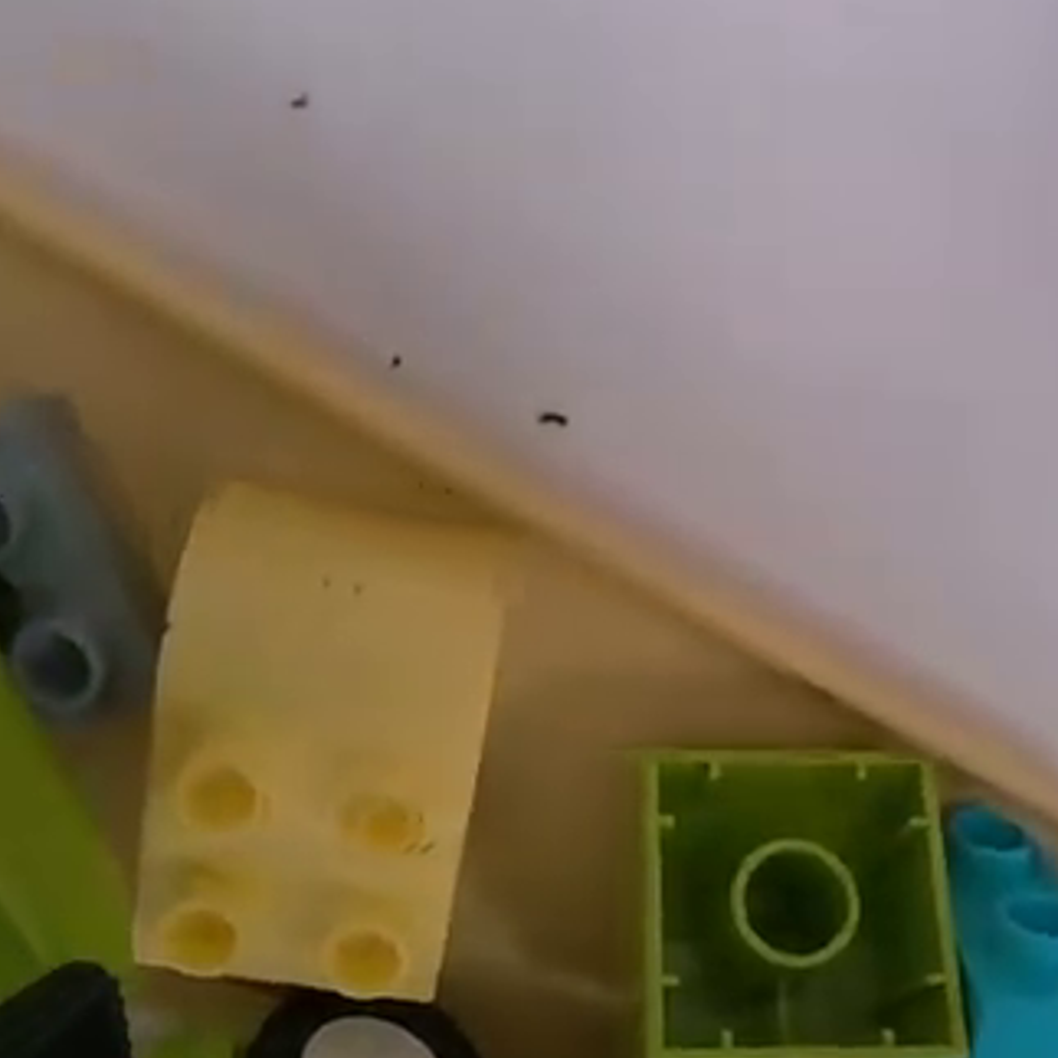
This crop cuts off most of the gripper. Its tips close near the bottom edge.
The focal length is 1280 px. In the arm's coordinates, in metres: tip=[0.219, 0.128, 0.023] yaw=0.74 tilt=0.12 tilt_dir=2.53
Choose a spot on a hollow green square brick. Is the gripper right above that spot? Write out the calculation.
Hollow green square brick: at (797, 915)
Spot straight below the gripper: (622, 710)
Gap right in the picture ≈ 0.019 m
Gap up in the picture ≈ -0.019 m
Picture right, in the arm's axes = (cos(yaw), sin(yaw)) = (cos(0.74), sin(0.74)) = (0.738, 0.674)
Picture up, in the arm's axes = (-sin(yaw), cos(yaw)) = (-0.674, 0.738)
Move = gap right × picture right + gap up × picture up = 0.019 × (0.738, 0.674) + (-0.019) × (-0.674, 0.738) = (0.027, -0.001) m
New position = tip + move = (0.219, 0.128) + (0.027, -0.001) = (0.246, 0.127) m
Length of the move = √(0.027² + (-0.001)²) = 0.027 m
Lined up (within 0.02 m)? 0.027 ≥ 0.02, so no
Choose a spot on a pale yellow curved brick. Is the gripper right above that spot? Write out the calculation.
Pale yellow curved brick: at (322, 735)
Spot straight below the gripper: (622, 710)
Gap right in the picture ≈ -0.029 m
Gap up in the picture ≈ 0.007 m
Picture right, in the arm's axes = (cos(yaw), sin(yaw)) = (cos(0.74), sin(0.74)) = (0.738, 0.674)
Picture up, in the arm's axes = (-sin(yaw), cos(yaw)) = (-0.674, 0.738)
Move = gap right × picture right + gap up × picture up = -0.029 × (0.738, 0.674) + 0.007 × (-0.674, 0.738) = (-0.026, -0.014) m
New position = tip + move = (0.219, 0.128) + (-0.026, -0.014) = (0.193, 0.114) m
Length of the move = √((-0.026)² + (-0.014)²) = 0.030 m
Lined up (within 0.02 m)? 0.030 ≥ 0.02, so no
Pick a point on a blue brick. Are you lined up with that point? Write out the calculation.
Blue brick: at (1030, 1026)
Spot straight below the gripper: (622, 710)
Gap right in the picture ≈ 0.041 m
Gap up in the picture ≈ -0.022 m
Picture right, in the arm's axes = (cos(yaw), sin(yaw)) = (cos(0.74), sin(0.74)) = (0.738, 0.674)
Picture up, in the arm's axes = (-sin(yaw), cos(yaw)) = (-0.674, 0.738)
Move = gap right × picture right + gap up × picture up = 0.041 × (0.738, 0.674) + (-0.022) × (-0.674, 0.738) = (0.045, 0.011) m
New position = tip + move = (0.219, 0.128) + (0.045, 0.011) = (0.264, 0.139) m
Length of the move = √(0.045² + 0.011²) = 0.046 m
Lined up (within 0.02 m)? 0.046 ≥ 0.02, so no
